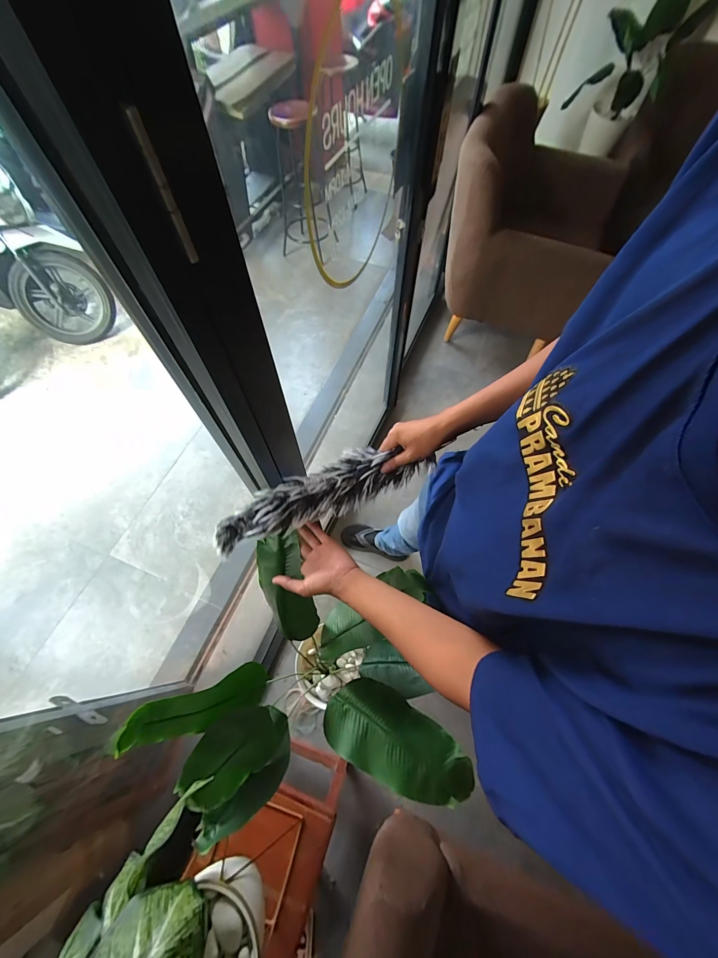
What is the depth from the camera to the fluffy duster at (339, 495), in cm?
61.3
